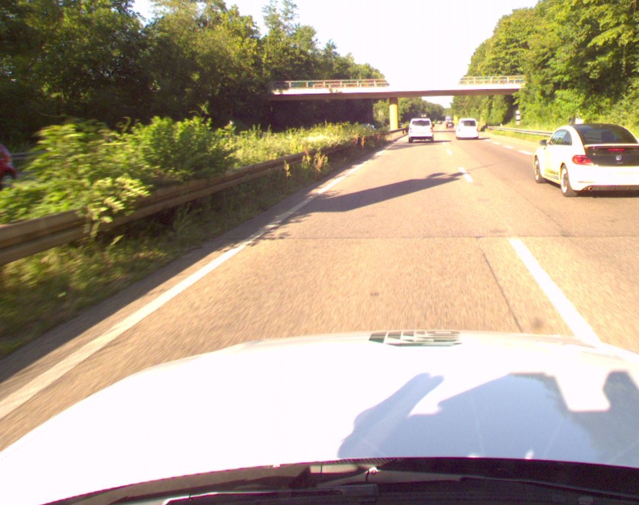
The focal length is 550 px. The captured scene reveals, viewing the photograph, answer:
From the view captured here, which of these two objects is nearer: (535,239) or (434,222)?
(535,239)

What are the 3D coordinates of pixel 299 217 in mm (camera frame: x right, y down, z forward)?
(-279, -578, 9206)

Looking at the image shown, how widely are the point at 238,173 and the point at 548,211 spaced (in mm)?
5525

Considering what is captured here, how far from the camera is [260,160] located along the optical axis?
11.9 m

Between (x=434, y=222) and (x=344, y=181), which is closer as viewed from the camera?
(x=434, y=222)

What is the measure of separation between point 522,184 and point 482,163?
6243 mm

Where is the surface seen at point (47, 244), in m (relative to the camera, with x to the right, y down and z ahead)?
(-2.36, -0.13, 5.49)

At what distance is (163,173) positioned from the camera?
7679 millimetres

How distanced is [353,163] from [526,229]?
43.2 ft

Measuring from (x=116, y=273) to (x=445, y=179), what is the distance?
31.4 feet

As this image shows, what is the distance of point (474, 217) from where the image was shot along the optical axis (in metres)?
8.59

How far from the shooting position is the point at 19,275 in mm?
5633

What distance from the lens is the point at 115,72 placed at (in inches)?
1351

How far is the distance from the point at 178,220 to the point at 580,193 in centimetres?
686

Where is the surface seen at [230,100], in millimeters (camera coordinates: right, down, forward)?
(-9039, -15443, 57381)

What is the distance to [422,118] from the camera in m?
37.3

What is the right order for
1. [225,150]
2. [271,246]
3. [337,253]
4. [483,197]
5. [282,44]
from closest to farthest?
[337,253] → [271,246] → [225,150] → [483,197] → [282,44]

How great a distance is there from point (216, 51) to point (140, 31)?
9669 mm

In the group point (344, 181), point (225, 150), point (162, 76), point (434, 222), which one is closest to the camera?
point (434, 222)

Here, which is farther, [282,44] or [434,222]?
[282,44]

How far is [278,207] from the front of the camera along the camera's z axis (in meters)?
10.4

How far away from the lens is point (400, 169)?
17244 millimetres

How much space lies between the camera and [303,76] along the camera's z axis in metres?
77.7
